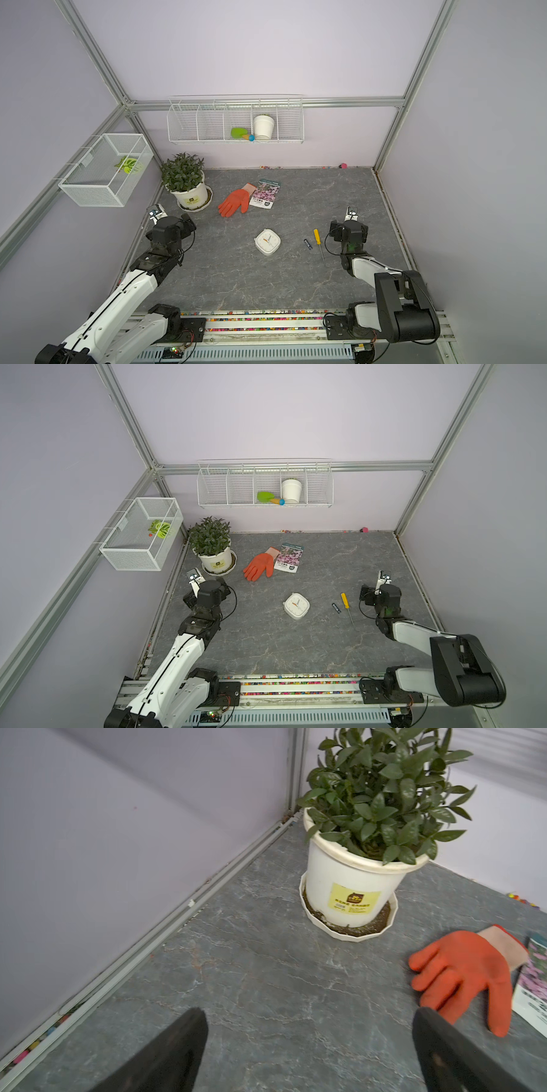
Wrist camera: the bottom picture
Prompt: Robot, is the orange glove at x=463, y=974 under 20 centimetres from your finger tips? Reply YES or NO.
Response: NO

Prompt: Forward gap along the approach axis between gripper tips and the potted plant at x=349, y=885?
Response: 0.182 metres

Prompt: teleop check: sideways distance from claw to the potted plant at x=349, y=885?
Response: Right by 0.053 metres

